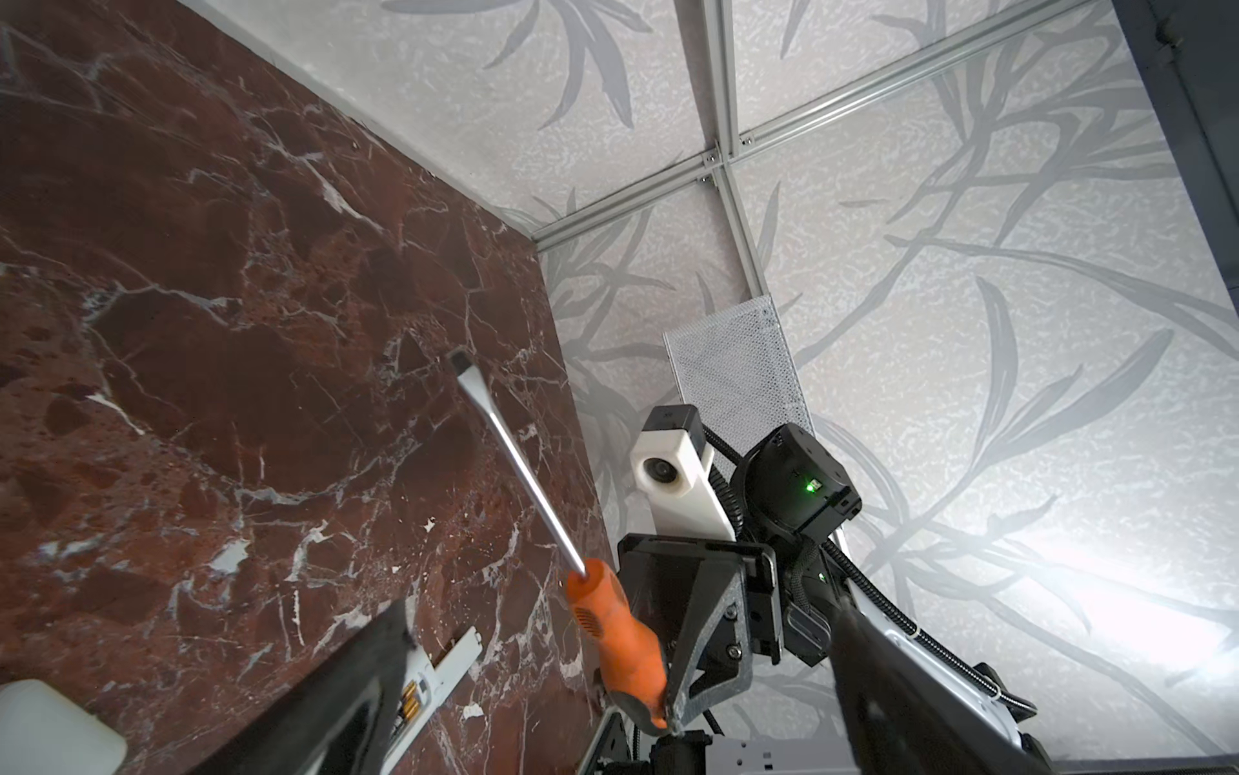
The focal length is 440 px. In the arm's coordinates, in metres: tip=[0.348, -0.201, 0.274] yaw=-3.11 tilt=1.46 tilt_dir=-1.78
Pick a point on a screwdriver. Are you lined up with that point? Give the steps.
Screwdriver: at (617, 643)
Spot straight below the gripper: left of the image
Offset right in the image ≈ 0.089 m
Offset up in the image ≈ 0.032 m
Image right, in the arm's axes = (cos(yaw), sin(yaw)) = (cos(-3.11), sin(-3.11)) = (-1.000, -0.032)
Image up, in the arm's axes = (-sin(yaw), cos(yaw)) = (0.032, -1.000)
Move = offset right × image right + offset up × image up = 0.089 × (-1.000, -0.032) + 0.032 × (0.032, -1.000) = (-0.088, -0.035) m
Goal = tip + move = (0.348, -0.201) + (-0.088, -0.035) = (0.260, -0.236) m
Length of the move = √((-0.088)² + (-0.035)²) = 0.095 m
Lined up (within 0.02 m)? 0.095 ≥ 0.02, so no
